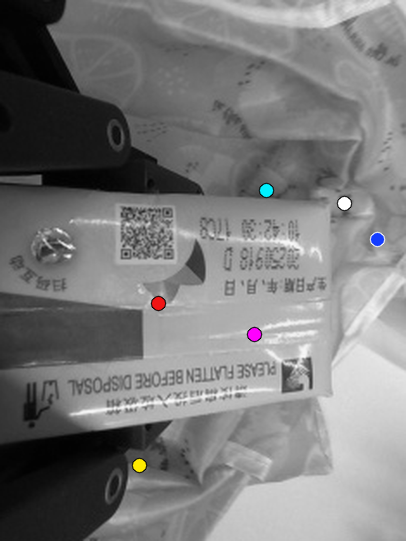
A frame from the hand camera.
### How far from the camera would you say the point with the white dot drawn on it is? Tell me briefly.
About 16.5 centimeters.

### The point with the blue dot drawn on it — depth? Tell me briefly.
Depth: 17.3 centimeters.

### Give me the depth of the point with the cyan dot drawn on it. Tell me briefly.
I'd estimate 18.8 centimeters.

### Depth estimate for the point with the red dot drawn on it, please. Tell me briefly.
Looks like 7.4 centimeters.

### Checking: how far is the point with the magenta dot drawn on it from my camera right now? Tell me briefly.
The depth is 8.2 centimeters.

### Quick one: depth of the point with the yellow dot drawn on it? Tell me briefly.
The camera is 13.1 centimeters from the point with the yellow dot drawn on it.

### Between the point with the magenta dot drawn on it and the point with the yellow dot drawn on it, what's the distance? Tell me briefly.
I get 7.9 centimeters.

